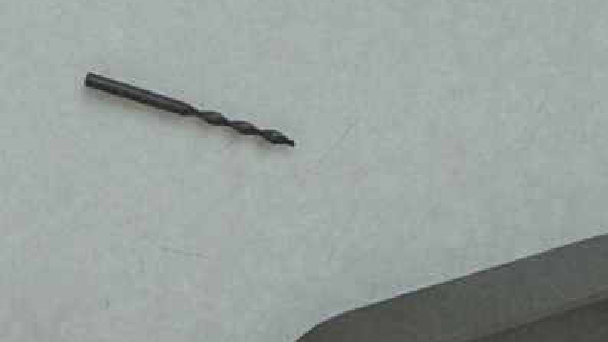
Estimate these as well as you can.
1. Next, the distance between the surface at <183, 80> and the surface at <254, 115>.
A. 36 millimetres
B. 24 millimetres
B
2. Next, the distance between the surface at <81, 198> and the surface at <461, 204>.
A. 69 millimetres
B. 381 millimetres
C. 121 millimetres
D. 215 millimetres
C
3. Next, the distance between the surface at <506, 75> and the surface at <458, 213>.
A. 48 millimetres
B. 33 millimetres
A
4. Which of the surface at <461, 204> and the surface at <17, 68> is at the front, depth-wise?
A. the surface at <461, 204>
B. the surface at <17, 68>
B
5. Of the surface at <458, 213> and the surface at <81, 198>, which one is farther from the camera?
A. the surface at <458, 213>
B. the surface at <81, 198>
A
